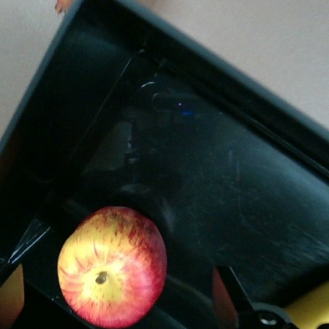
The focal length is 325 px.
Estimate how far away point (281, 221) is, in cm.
23.5
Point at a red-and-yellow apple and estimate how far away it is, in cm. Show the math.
Location: (112, 267)
Endpoints: (79, 316), (147, 219)
Size in pixels = sqrt((147 - 79)^2 + (316 - 219)^2) = 118 px
Physical size ≈ 7.5 cm
Depth = focal length * physical size / size in pixels = 325 * 7.5 / 118 = 20.7 cm
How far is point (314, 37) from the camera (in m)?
0.209
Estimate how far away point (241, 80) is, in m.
0.129
